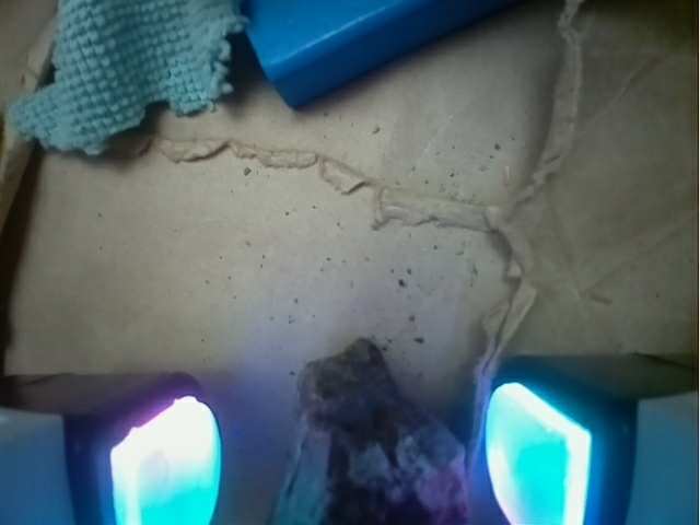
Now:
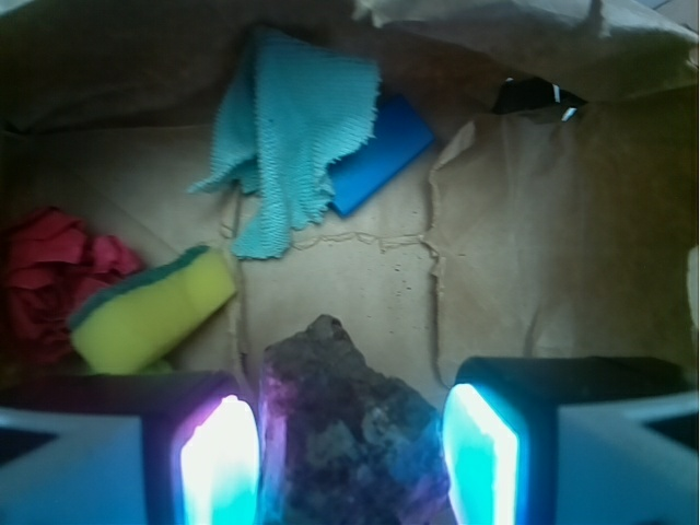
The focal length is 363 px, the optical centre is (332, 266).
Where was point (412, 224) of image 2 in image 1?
[481, 175]
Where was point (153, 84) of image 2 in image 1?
out of view
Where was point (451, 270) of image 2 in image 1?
[552, 331]
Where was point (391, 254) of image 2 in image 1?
[398, 237]
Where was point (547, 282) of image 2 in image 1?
out of view
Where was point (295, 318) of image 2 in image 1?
[119, 318]
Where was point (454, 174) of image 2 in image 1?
[635, 62]
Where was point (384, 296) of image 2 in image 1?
[344, 340]
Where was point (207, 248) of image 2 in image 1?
out of view
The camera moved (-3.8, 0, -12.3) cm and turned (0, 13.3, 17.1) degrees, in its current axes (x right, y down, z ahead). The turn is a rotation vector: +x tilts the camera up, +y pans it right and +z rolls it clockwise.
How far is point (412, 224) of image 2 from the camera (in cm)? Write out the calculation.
Same point in image 1: (481, 175)
Lens distortion: small
Corrected for the turn = (481, 175) rotated by (0, -13.3, -17.1) degrees = (360, 154)
Shift in y = 154 - 224 = -70 px
Pixels from centre = 154 - 266 = -112 px
Depth = (focal length × move down - pixels from centre × move ahead) / shift = (363 × 0 - (-112) × (-12.3)) / (-70) = (0 - 1377.6) / (-70) = -1377.6 / (-70) = 19.7 cm
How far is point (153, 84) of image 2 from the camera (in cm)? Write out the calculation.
Same point in image 1: out of view, so can't triangulate
Estimated depth ≈ 15.6 cm
